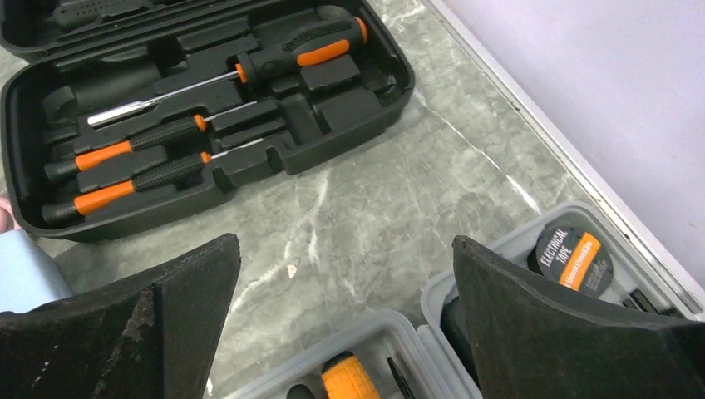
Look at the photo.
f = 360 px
<question>distance from the spot at pixel (606, 177) to the spot at pixel (85, 362)? Answer in centimetres. Leave out the unit.</question>
<answer>31.7</answer>
<question>Can you see whether the spot at pixel (85, 362) or the spot at pixel (396, 315) is farther from the camera?</question>
<answer>spot at pixel (396, 315)</answer>
<question>The spot at pixel (13, 267) vs the spot at pixel (343, 183): is the first one farther from the camera?</question>
<answer>No</answer>
